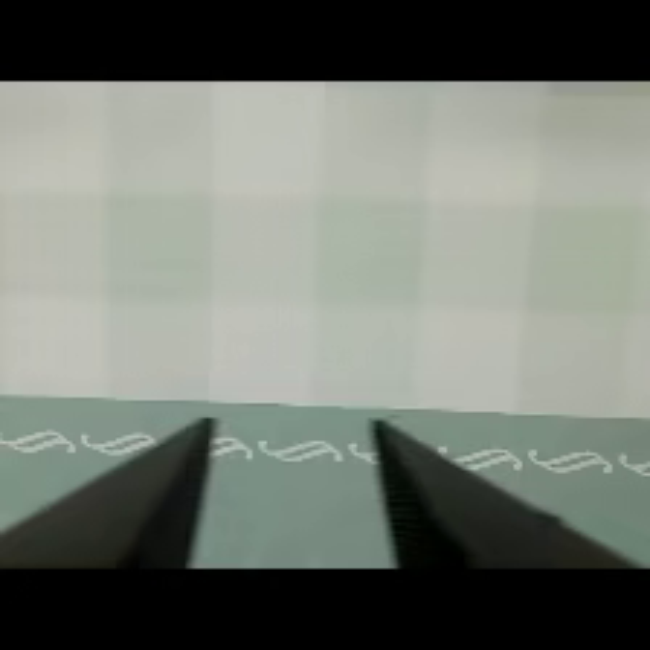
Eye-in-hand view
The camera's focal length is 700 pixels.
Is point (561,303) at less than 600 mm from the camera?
yes
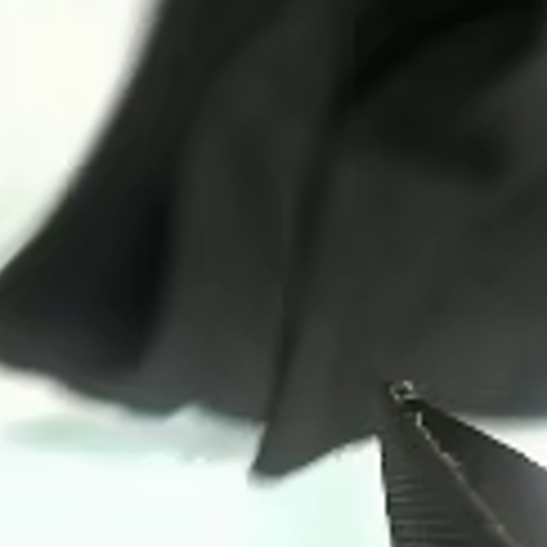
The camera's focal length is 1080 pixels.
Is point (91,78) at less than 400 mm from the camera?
yes
